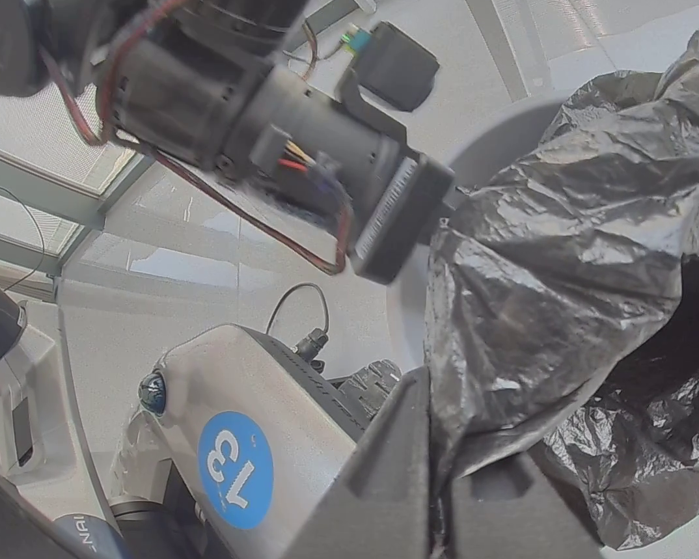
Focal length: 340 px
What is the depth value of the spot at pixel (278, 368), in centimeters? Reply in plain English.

Relative to the camera, the spot at pixel (278, 368) sits at a depth of 31.0 centimeters.

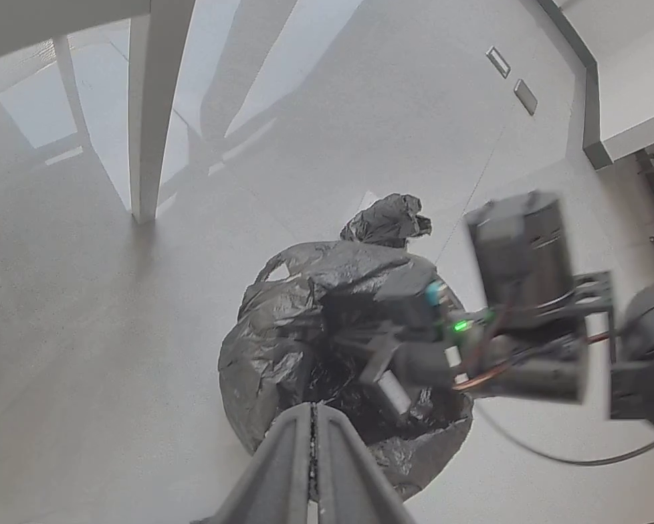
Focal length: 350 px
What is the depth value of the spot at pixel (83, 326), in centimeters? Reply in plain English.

Relative to the camera, the spot at pixel (83, 326) sits at a depth of 37.1 centimeters.

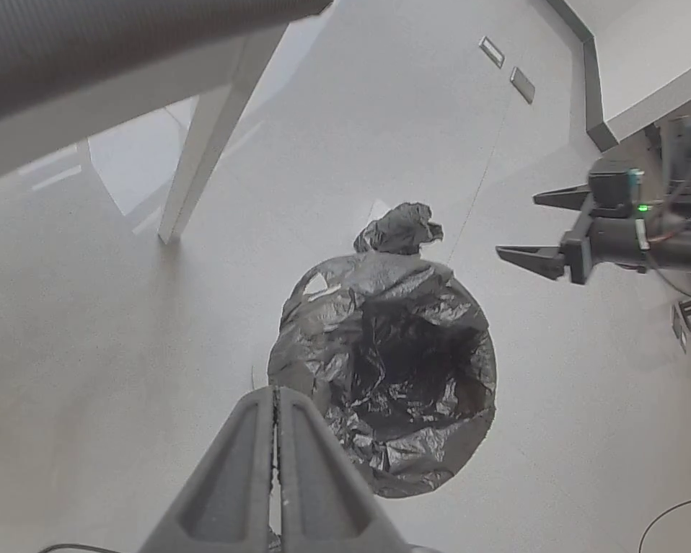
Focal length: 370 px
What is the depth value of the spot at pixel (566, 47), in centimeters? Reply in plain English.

Relative to the camera, the spot at pixel (566, 47) sits at a depth of 172.2 centimeters.

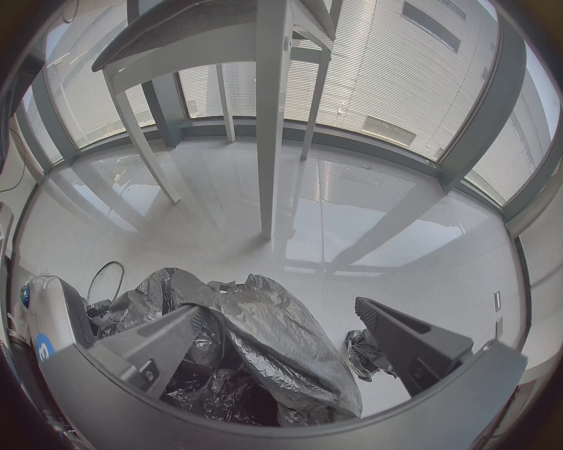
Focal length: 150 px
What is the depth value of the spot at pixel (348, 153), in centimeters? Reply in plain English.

Relative to the camera, the spot at pixel (348, 153) sits at a depth of 61.3 centimeters.

